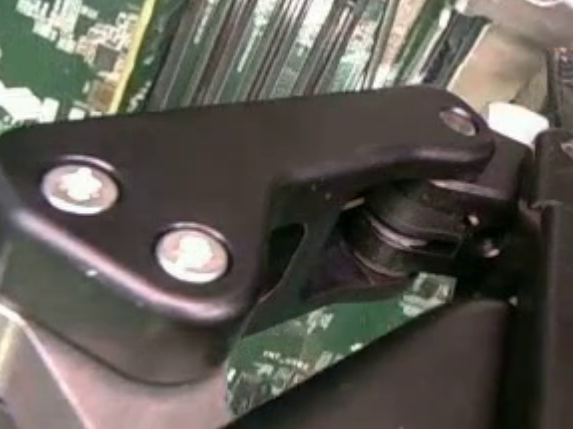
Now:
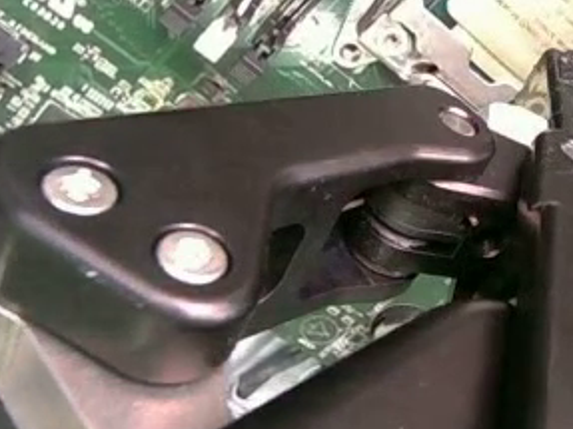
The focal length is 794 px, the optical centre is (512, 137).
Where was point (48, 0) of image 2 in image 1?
hidden
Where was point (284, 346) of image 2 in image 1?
out of view
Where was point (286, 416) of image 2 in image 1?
on the gripper
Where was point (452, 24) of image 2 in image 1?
hidden
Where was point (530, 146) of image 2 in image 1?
on the gripper
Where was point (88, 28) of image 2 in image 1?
hidden
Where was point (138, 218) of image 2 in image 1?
on the gripper
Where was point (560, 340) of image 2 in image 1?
on the gripper
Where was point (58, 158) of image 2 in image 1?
on the gripper
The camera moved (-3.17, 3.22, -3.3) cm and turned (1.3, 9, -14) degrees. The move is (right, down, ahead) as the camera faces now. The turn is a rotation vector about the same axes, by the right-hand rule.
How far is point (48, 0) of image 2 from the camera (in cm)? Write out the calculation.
Same point in image 1: hidden, so can't triangulate
Depth ≈ 20.2 cm
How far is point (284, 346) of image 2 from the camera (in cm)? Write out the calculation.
Same point in image 1: out of view, so can't triangulate
Depth ≈ 28.4 cm
